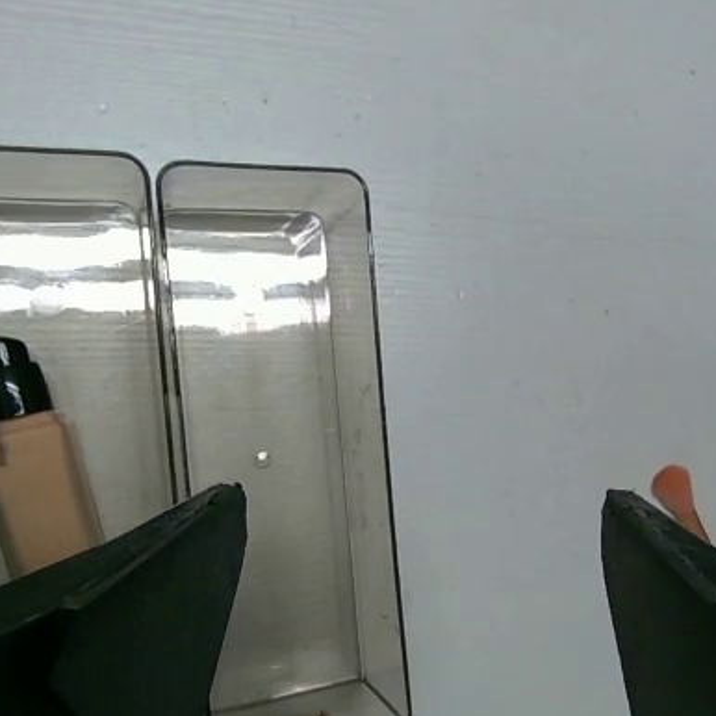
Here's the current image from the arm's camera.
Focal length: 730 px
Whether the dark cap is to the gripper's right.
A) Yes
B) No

B

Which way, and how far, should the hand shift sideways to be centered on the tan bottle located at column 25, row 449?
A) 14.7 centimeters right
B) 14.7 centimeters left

B

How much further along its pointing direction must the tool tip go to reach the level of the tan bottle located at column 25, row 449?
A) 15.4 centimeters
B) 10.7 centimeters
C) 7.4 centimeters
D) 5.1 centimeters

C

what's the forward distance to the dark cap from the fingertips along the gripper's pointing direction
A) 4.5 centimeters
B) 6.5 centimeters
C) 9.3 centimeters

C

